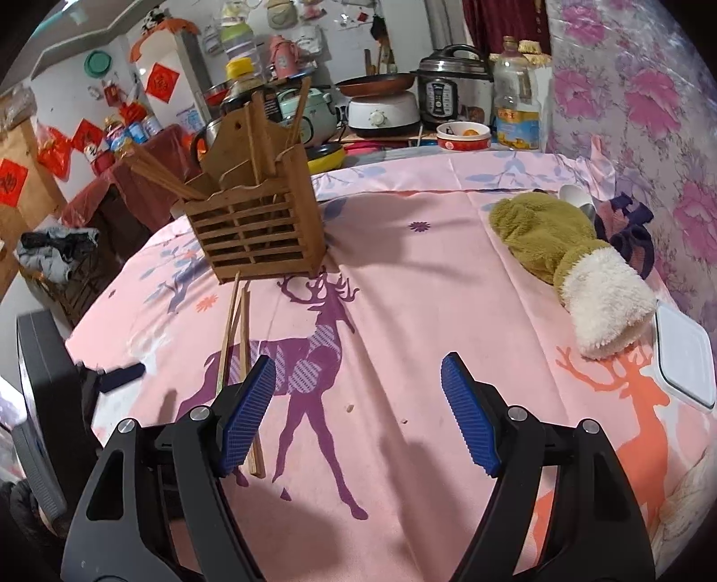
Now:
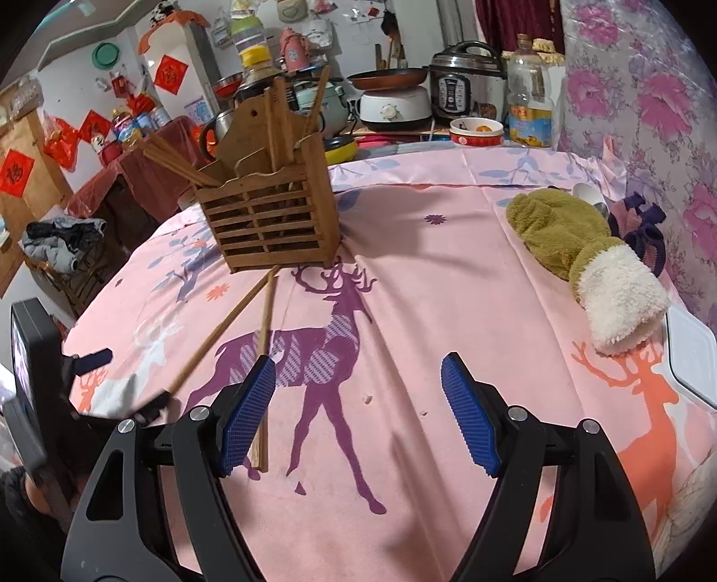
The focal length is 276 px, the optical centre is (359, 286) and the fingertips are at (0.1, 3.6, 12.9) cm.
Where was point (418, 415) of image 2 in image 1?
[398, 423]
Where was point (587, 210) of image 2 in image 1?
[571, 212]
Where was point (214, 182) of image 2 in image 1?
[200, 195]
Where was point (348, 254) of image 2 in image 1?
[332, 264]
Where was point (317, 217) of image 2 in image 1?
[300, 228]
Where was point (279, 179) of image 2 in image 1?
[263, 192]
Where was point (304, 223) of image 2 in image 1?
[288, 234]
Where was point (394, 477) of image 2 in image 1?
[374, 483]
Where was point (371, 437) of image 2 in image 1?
[352, 444]
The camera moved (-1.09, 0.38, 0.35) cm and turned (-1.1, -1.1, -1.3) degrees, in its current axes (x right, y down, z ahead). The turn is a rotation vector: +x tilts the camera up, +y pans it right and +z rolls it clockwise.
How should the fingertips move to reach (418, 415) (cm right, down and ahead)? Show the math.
Same point in image 1: (398, 423)
Lens distortion: too large to triangulate
Estimated depth ≈ 15.9 cm
Right of the camera ≈ 3.8 cm
Down from the camera ≈ 8.2 cm
Offset = (right, down, depth) - fingertips = (3.8, 8.2, 15.9) - (0.1, 3.6, 12.9) = (3.7, 4.6, 3.0) cm
If I closed now, would that point be between the fingertips? no
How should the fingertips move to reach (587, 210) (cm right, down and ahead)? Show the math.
Same point in image 1: (571, 212)
Lens distortion: too large to triangulate
Estimated depth ≈ 19.4 cm
Right of the camera ≈ 22.4 cm
Down from the camera ≈ -7.5 cm
Offset = (right, down, depth) - fingertips = (22.4, -7.5, 19.4) - (0.1, 3.6, 12.9) = (22.3, -11.1, 6.5) cm
If I closed now, would that point be between the fingertips? no
